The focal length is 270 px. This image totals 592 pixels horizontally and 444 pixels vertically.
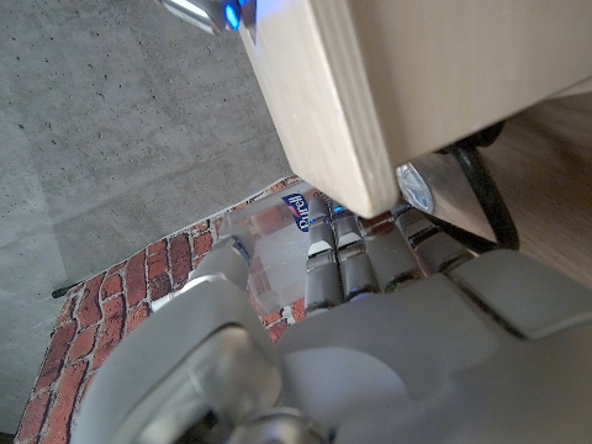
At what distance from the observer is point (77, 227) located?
0.854 m

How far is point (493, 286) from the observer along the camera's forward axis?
0.060 metres

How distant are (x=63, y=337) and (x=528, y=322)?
1.026 metres

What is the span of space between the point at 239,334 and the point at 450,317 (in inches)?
1.82

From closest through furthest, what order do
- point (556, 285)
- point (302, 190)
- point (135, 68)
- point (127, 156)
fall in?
point (556, 285) < point (302, 190) < point (135, 68) < point (127, 156)

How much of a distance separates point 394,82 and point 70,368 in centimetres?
92.5

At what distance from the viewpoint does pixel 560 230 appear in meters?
0.130

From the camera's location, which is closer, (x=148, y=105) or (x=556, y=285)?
(x=556, y=285)

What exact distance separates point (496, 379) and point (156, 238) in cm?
102.3

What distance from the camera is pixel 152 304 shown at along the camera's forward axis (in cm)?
77.8

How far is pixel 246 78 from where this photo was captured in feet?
2.497

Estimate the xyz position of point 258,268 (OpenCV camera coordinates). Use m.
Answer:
(-0.029, 0.035, 0.226)

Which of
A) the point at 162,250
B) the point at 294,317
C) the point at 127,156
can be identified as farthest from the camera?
the point at 162,250

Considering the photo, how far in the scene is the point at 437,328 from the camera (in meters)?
0.058

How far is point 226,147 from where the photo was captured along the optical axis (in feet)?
2.773

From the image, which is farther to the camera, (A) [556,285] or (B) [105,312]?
(B) [105,312]

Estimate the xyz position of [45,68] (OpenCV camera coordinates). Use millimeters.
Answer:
(-528, -299, 645)

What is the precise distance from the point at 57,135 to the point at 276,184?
0.561 meters

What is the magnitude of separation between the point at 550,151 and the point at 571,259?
2.18 inches

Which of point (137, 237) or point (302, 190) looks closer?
point (302, 190)

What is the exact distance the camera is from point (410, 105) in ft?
0.200

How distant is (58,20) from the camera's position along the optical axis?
1.998ft

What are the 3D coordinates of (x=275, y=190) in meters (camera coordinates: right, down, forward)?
(-0.065, -0.098, 0.951)
